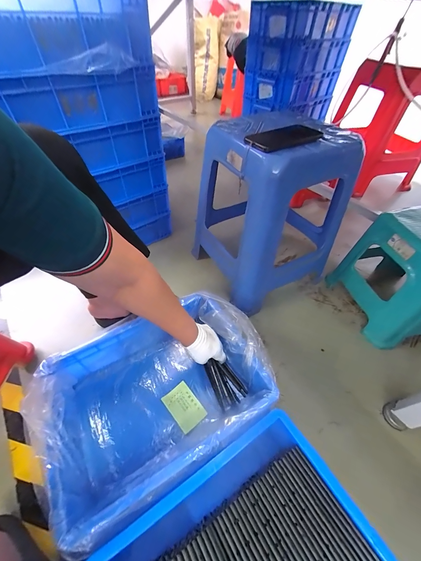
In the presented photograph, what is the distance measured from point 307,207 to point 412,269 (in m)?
0.670

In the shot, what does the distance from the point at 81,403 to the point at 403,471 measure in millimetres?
694

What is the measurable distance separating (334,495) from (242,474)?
0.164 m

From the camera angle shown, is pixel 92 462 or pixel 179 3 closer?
pixel 92 462

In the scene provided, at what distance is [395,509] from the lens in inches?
17.19

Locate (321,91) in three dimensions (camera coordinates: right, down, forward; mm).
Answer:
(526, -899, 1096)

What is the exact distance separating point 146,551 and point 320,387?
46.7 cm

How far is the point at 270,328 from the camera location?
669mm

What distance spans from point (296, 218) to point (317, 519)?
28.88 inches

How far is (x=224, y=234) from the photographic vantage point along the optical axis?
3.092ft

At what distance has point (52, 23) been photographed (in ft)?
1.466

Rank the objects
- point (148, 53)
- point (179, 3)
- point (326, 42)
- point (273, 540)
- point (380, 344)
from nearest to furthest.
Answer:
point (273, 540), point (148, 53), point (380, 344), point (326, 42), point (179, 3)

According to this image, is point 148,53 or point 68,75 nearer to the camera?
point 68,75

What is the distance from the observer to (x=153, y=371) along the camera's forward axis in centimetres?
57.9

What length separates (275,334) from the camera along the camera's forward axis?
658 mm

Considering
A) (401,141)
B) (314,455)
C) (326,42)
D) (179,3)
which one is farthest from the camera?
(179,3)

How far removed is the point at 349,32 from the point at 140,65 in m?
1.045

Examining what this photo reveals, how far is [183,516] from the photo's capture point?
1.380 feet

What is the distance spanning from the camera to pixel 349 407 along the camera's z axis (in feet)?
1.794

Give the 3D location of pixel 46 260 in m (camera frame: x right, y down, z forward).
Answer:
(-0.173, -0.021, 0.244)

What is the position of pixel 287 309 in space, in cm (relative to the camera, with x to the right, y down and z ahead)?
(23.9, 9.0, 71.5)

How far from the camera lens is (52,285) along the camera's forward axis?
0.812 meters

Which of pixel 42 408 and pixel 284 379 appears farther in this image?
pixel 284 379
